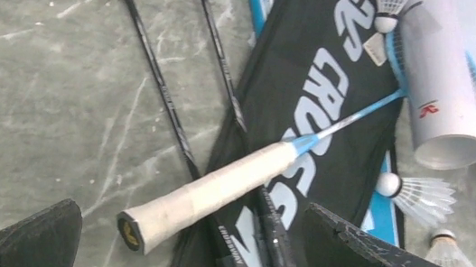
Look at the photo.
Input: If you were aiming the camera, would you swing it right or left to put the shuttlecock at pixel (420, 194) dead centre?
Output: Right
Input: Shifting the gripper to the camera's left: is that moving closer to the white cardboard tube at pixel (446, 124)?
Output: No
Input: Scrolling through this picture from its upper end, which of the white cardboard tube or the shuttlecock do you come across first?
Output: The white cardboard tube
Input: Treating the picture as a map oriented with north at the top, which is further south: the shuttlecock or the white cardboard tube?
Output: The shuttlecock
